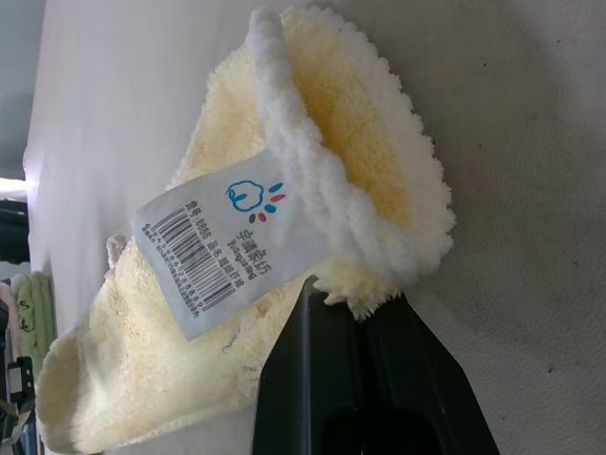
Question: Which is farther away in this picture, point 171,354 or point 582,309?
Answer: Looks like point 171,354.

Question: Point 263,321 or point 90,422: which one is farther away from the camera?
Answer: Point 90,422 is more distant.

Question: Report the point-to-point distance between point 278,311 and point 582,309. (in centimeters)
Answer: They're about 6.6 centimeters apart.

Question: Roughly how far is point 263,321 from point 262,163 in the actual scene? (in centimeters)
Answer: Roughly 4.2 centimeters in a straight line.

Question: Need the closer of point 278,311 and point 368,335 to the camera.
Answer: Going with point 368,335.

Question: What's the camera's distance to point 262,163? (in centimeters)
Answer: 11.4 centimeters or so.

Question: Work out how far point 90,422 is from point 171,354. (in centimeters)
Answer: 10.7 centimeters or so.

